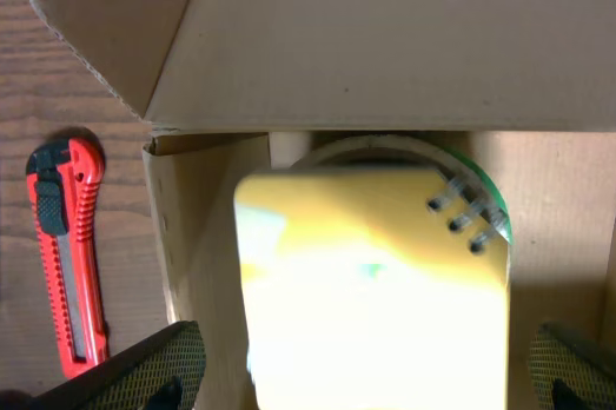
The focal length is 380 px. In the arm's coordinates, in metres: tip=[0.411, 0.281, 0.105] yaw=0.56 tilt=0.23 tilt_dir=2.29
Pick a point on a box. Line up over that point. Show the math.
Box: pixel (231, 71)
Where the gripper would land: (368, 304)
Gap right in the picture ≈ -0.040 m
Gap up in the picture ≈ 0.070 m
Picture right, in the arm's axes = (cos(yaw), sin(yaw)) = (cos(0.56), sin(0.56)) = (0.847, 0.531)
Picture up, in the arm's axes = (-sin(yaw), cos(yaw)) = (-0.531, 0.847)
Move = gap right × picture right + gap up × picture up = -0.040 × (0.847, 0.531) + 0.070 × (-0.531, 0.847) = (-0.071, 0.038) m
New position = tip + move = (0.411, 0.281) + (-0.071, 0.038) = (0.340, 0.319) m
Distance to move = √((-0.071)² + 0.038²) = 0.081 m
Lined up to begin with (within 0.02 m)? 0.081 ≥ 0.02, so no
